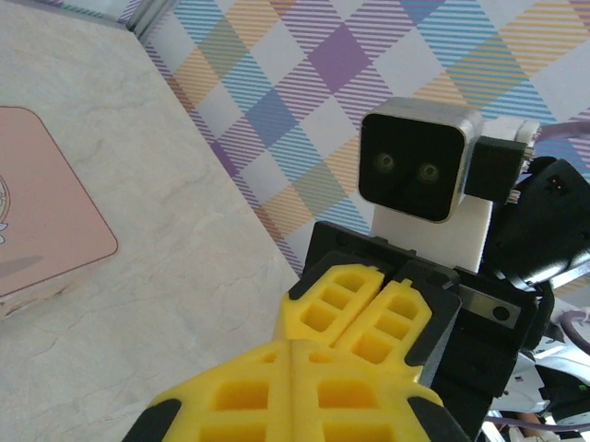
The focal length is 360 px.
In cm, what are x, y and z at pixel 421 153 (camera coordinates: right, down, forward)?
(5.1, -2.6, 13.8)

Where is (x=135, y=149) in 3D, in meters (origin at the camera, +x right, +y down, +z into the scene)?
(-0.246, -0.115, 0.572)

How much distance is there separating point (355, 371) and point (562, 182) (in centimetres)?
18.0

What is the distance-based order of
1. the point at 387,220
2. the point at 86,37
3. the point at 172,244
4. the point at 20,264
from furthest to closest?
the point at 86,37, the point at 172,244, the point at 20,264, the point at 387,220

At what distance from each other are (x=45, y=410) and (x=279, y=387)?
0.361 meters

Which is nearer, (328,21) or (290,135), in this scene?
(328,21)

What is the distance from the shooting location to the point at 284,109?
0.727m

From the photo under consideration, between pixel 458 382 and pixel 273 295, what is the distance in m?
0.515

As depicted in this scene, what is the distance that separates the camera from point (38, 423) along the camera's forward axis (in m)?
0.312

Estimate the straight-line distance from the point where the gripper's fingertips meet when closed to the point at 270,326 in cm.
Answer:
53.0

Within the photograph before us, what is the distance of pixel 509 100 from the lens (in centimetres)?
57.9

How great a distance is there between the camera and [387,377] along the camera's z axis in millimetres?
69

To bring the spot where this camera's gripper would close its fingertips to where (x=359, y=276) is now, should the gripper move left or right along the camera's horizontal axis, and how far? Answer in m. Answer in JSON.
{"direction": "right", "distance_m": 0.026}

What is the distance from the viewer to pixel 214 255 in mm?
588

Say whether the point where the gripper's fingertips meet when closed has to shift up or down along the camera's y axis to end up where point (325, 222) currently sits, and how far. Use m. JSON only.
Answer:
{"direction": "up", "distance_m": 0.035}

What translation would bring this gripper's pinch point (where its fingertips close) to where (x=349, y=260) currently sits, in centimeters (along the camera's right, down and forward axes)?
(2.4, -1.9, 6.0)

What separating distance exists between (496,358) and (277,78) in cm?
67.4

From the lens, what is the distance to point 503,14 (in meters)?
0.551

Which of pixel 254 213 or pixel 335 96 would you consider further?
pixel 254 213

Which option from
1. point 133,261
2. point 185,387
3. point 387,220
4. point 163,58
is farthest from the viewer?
point 163,58

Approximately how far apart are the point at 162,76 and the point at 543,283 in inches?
29.61

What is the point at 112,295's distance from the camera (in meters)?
0.421

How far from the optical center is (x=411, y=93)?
2.071 feet

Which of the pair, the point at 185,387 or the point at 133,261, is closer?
the point at 185,387

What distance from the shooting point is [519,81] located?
0.567m

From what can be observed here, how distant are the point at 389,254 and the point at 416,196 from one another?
2.8 cm

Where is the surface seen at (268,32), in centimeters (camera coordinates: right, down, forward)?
(-4.1, -36.8, 69.7)
